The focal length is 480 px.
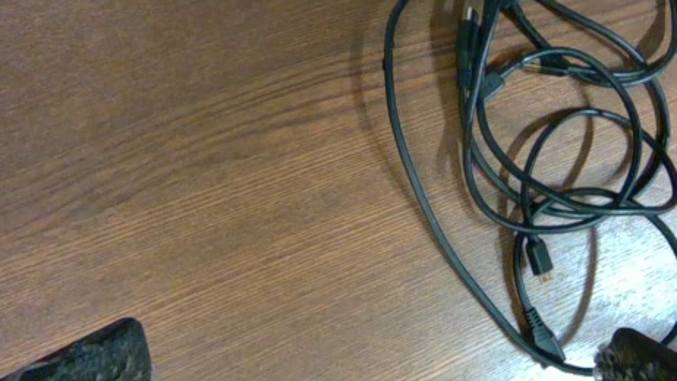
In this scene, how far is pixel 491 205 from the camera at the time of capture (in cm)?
30.7

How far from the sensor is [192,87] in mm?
289

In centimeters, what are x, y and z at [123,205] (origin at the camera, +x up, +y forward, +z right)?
(-0.8, 27.7, -11.8)

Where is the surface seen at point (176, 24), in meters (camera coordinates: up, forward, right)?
(0.099, 0.291, -0.095)

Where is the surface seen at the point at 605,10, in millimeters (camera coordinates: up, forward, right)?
(136, 336, 202)

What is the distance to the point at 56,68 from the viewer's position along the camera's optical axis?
28.0 cm

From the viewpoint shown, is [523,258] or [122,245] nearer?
[122,245]

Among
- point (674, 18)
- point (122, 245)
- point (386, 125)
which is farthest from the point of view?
point (674, 18)

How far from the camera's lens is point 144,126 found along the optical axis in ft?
0.928

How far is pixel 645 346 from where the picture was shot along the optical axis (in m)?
0.080

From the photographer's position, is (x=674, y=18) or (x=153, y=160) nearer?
(x=153, y=160)

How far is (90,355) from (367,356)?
0.226 metres

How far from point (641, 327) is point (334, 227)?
0.227 metres

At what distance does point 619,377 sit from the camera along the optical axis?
87mm

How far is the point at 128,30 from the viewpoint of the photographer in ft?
0.942

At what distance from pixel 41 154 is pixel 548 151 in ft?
1.016

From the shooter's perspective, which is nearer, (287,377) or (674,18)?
(287,377)

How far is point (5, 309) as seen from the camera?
0.866ft

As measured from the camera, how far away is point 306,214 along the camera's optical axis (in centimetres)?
29.0

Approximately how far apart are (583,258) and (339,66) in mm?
210

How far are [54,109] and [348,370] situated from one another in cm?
22.2

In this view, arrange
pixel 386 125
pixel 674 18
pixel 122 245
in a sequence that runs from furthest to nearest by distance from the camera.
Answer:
pixel 674 18
pixel 386 125
pixel 122 245

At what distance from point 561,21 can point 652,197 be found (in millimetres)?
145
